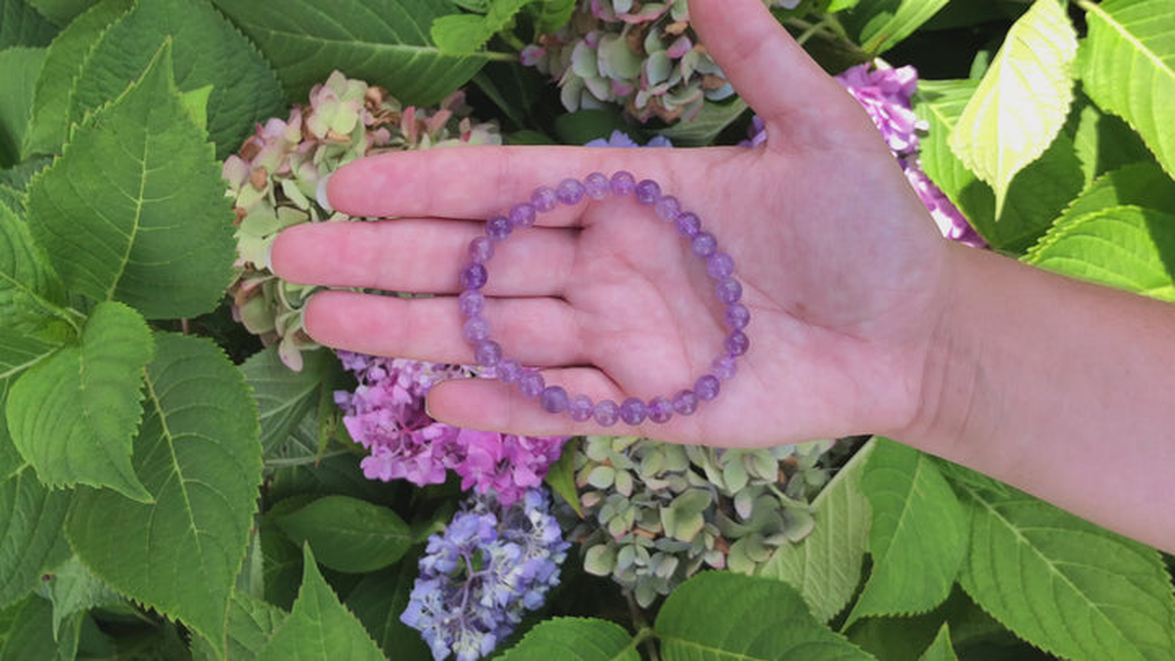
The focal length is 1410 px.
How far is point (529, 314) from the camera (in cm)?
42.4
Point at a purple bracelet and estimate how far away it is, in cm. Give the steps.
Position in the image: (557, 394)
Edge pixels: (465, 266), (749, 341)
Span in pixels = √((749 - 465)² + (341 - 266)²) = 294 px
Physical span ≈ 8.5 cm
Depth = focal length · physical span / span in pixels = 1410 · 8.5 / 294 = 40.8 cm
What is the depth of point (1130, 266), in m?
0.433
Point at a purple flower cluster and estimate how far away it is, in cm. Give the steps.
Position in the image: (433, 439)
Edge pixels: (340, 390), (540, 482)
Span in pixels = √((540 - 340)² + (482 - 390)²) = 220 px
Physical span ≈ 6.7 cm
Depth = focal length · physical span / span in pixels = 1410 · 6.7 / 220 = 42.9 cm
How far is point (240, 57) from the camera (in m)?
0.430
